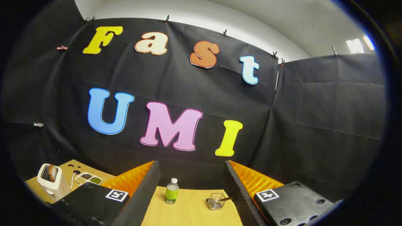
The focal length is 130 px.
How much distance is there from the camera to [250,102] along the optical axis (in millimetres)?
981

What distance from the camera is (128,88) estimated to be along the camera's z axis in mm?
758

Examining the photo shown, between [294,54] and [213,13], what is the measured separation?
48.96 inches

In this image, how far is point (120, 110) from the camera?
73.3 centimetres

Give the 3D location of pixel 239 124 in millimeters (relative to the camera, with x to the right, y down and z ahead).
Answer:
(277, 94, 942)

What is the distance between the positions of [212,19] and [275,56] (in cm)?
79.5

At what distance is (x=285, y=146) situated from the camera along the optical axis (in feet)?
2.676

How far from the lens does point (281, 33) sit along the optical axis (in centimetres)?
140.6

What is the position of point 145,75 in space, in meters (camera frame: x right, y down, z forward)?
(-0.364, -0.281, 0.793)

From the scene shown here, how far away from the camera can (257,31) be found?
1.199 metres

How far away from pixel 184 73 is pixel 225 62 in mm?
350

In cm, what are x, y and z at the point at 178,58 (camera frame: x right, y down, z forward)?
(-15.3, -44.6, 85.9)

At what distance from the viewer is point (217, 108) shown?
0.903m

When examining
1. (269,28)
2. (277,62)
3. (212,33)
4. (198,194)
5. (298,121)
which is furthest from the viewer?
(269,28)

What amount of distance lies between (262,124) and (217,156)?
46.9cm

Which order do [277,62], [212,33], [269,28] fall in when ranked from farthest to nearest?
[269,28] > [277,62] > [212,33]

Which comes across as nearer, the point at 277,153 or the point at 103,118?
the point at 103,118

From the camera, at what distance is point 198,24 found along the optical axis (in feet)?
3.158

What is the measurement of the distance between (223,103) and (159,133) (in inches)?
19.19

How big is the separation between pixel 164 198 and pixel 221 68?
3.504ft

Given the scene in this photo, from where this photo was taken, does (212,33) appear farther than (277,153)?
Yes

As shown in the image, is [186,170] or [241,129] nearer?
[186,170]

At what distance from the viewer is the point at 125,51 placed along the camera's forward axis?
760 millimetres
